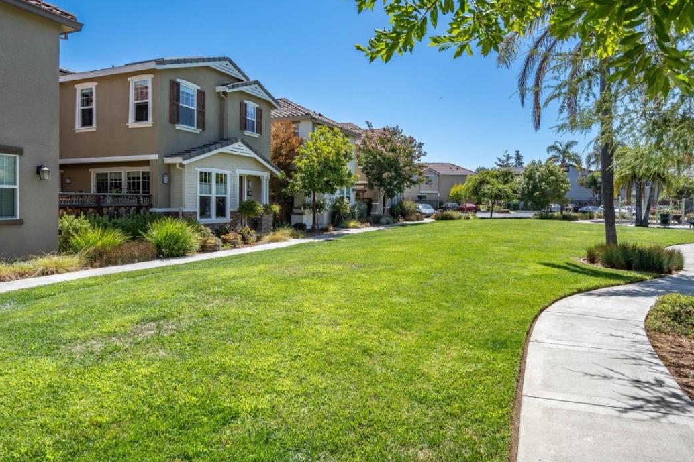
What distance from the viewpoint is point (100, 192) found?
17012mm

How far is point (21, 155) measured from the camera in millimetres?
11133

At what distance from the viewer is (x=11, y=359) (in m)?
4.51

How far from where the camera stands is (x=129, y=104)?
1601 centimetres

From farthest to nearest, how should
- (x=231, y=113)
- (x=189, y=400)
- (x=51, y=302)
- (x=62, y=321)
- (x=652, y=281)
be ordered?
(x=231, y=113)
(x=652, y=281)
(x=51, y=302)
(x=62, y=321)
(x=189, y=400)

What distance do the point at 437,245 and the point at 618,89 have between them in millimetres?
8263

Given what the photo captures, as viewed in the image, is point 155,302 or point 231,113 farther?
point 231,113

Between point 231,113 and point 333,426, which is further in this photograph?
point 231,113

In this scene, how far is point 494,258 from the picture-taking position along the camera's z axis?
11296 mm

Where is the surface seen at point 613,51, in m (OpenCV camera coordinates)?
(2.80, -1.89, 4.20)

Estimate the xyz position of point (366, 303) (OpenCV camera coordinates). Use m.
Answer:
(0.31, 1.11, 6.55)

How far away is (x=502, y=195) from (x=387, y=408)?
125 feet

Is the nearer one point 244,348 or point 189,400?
point 189,400

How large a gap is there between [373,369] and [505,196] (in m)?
37.7

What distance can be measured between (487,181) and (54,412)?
39.8 metres

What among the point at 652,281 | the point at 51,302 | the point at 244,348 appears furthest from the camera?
the point at 652,281

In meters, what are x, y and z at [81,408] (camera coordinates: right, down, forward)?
(-2.13, 1.41, 3.54)

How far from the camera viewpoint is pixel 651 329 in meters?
5.81

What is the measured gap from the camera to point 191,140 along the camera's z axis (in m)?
17.3

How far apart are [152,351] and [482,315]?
4.32m

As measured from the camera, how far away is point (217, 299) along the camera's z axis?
654 cm

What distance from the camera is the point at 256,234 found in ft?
59.2

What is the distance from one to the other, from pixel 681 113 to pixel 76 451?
22.0 feet
